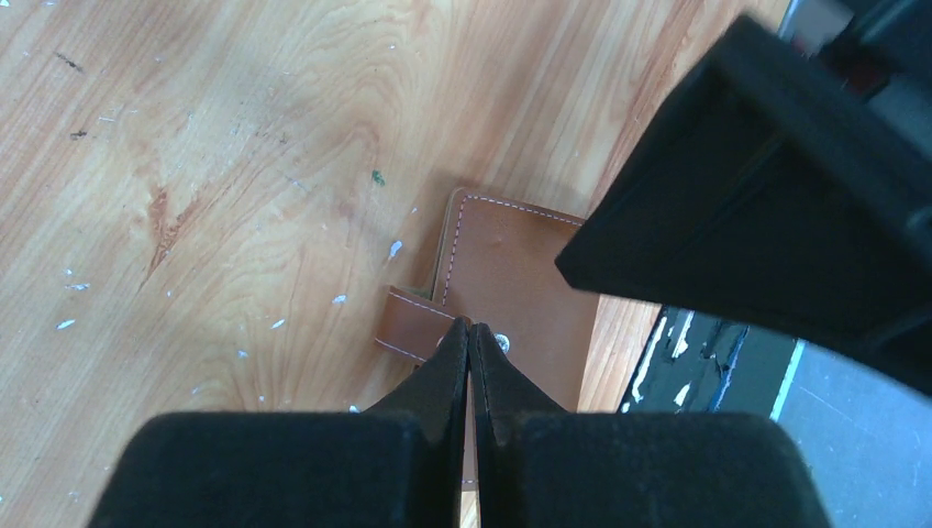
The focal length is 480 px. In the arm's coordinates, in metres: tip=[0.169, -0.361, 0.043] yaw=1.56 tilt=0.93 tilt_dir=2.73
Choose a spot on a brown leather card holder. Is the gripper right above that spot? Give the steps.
Brown leather card holder: at (499, 285)
Spot straight below the gripper: (441, 317)
Gap right in the image: about 0.023 m
Gap up in the image: about 0.011 m
Image right, in the arm's axes = (cos(yaw), sin(yaw)) = (cos(1.56), sin(1.56)) = (0.011, 1.000)
Image up, in the arm's axes = (-sin(yaw), cos(yaw)) = (-1.000, 0.011)
Move = gap right * image right + gap up * image up = 0.023 * (0.011, 1.000) + 0.011 * (-1.000, 0.011) = (-0.011, 0.023) m
Target = tip + move = (0.169, -0.361) + (-0.011, 0.023) = (0.158, -0.338) m
Length of the move = sqrt((-0.011)^2 + 0.023^2) = 0.025 m
Lined up (within 0.02 m)? 0.025 >= 0.02, so no
